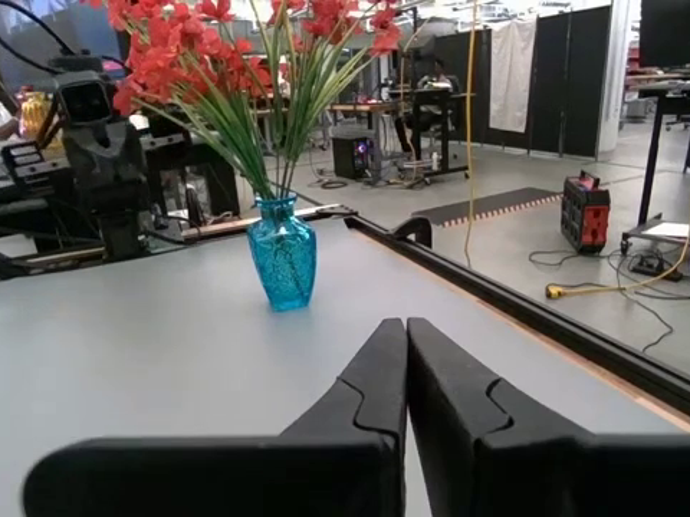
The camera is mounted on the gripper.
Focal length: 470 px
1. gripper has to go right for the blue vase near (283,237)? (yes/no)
no
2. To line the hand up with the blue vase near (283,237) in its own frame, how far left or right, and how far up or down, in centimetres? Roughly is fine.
10 to the left, 10 down
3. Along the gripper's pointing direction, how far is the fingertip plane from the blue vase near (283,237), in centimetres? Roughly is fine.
40
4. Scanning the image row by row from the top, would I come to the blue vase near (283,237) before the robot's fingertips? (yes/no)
yes
